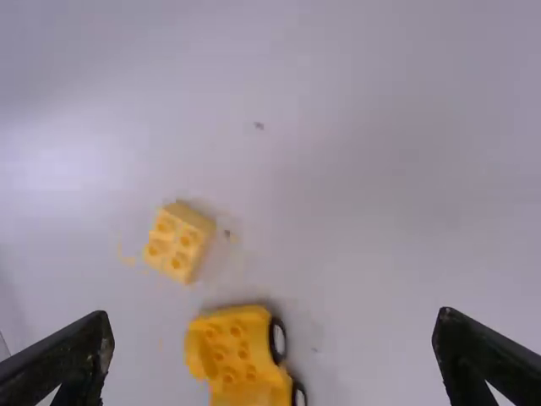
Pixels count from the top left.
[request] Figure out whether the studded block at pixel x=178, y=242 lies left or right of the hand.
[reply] left
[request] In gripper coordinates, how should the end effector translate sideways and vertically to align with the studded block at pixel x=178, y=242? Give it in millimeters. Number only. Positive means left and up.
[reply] [+54, -29]
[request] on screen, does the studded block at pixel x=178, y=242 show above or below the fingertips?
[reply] Above.
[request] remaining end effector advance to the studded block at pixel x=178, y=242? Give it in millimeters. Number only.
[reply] 92
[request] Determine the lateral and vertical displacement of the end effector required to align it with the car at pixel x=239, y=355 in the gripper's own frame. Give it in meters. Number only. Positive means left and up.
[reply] [+0.020, -0.092]
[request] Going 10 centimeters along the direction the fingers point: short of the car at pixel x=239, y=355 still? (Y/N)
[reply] N.
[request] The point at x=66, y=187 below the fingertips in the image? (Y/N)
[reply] N.
